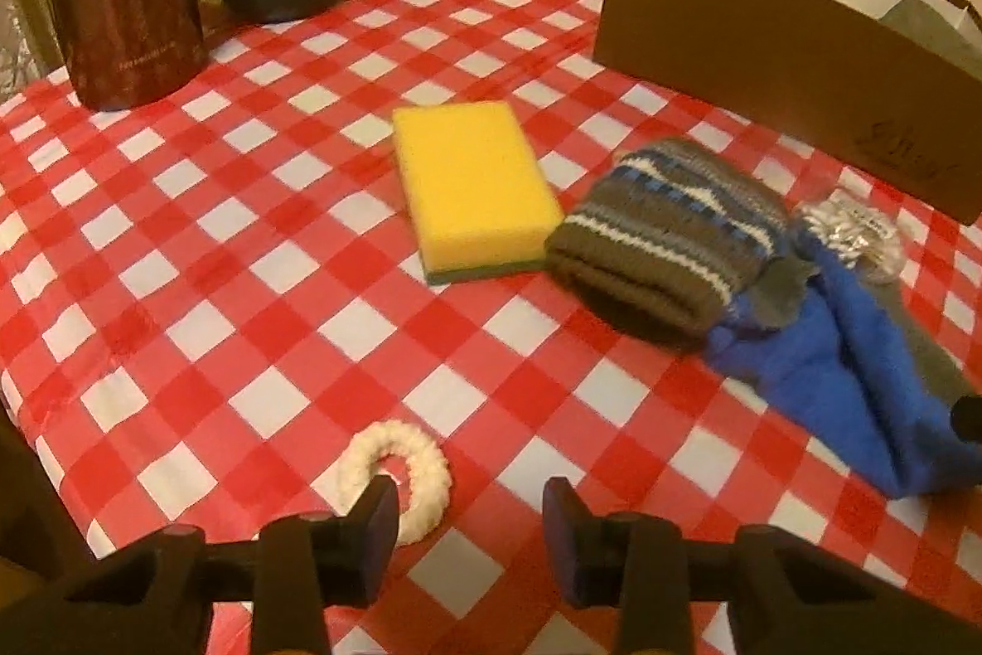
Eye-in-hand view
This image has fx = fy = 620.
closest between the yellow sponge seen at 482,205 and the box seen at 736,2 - the yellow sponge
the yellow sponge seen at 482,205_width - 7.0 centimeters
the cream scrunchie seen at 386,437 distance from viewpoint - 23.8 centimeters
